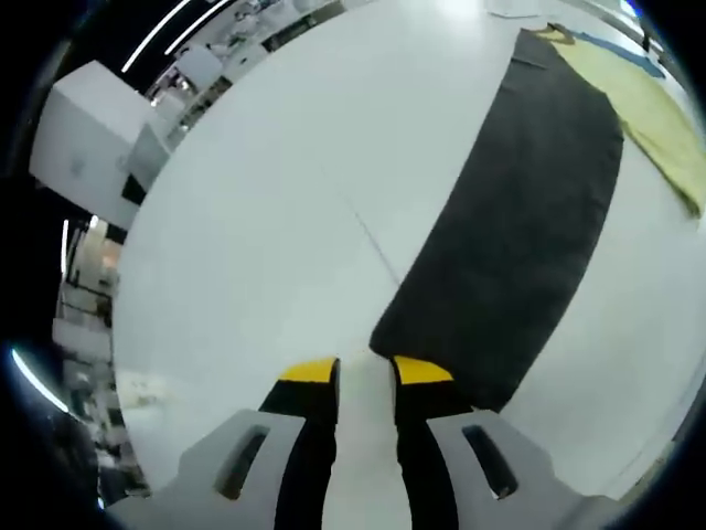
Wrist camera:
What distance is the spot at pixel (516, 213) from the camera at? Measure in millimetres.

The depth is 117 mm.

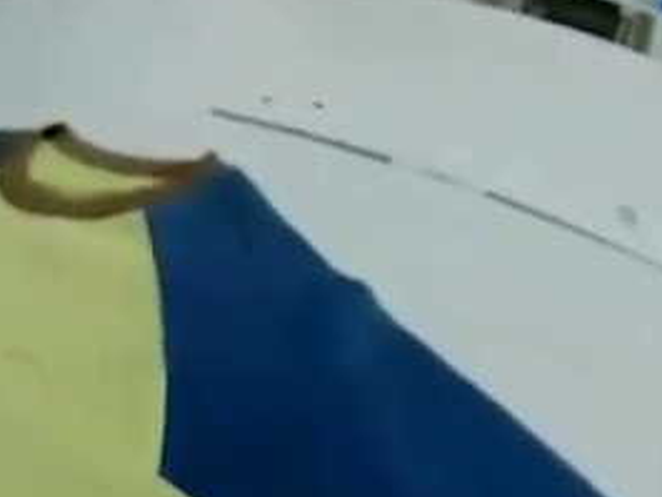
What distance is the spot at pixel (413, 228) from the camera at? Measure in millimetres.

The depth is 235 mm.

